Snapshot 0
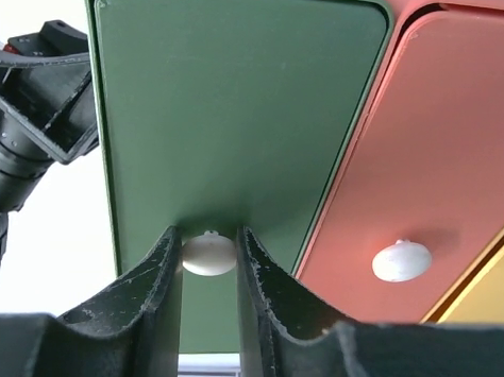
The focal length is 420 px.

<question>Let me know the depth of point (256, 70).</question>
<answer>Approximately 4.1 inches.</answer>
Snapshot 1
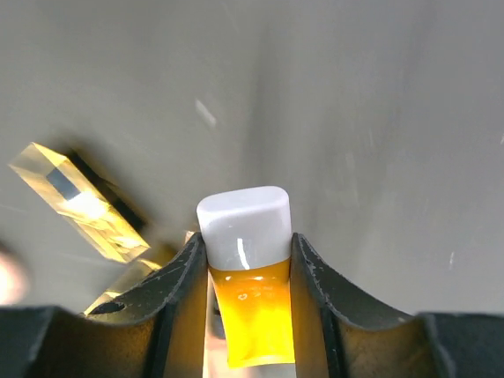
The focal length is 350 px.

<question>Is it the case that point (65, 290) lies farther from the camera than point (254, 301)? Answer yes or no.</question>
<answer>yes</answer>
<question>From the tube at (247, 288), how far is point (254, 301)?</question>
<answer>Roughly 0.3 inches in a straight line.</answer>
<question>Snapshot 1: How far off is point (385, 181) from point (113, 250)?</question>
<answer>Looks like 6.9 inches.</answer>
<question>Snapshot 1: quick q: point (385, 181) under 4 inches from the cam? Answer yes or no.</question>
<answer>no</answer>
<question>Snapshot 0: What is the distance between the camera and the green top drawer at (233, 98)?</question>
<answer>Its depth is about 4.3 inches.</answer>
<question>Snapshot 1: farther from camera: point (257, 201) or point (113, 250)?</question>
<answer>Point (113, 250) is more distant.</answer>
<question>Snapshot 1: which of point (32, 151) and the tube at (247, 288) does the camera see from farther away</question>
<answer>I'd go with point (32, 151).</answer>
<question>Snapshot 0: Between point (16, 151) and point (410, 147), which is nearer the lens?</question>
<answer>It looks like point (410, 147) is nearer.</answer>
